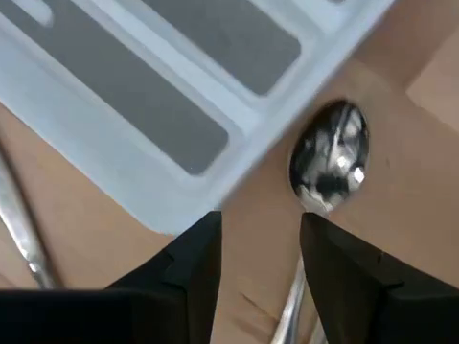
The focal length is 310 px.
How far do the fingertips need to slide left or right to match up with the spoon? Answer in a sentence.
Lining my fingers up with the spoon takes a sideways move of 4.0 cm right.
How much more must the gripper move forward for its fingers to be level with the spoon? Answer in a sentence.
The axial distance from the jaws to the spoon is 6.1 cm.
